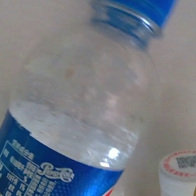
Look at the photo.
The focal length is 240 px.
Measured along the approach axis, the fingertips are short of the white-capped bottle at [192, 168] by 0.7 inches.
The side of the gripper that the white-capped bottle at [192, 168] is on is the right.
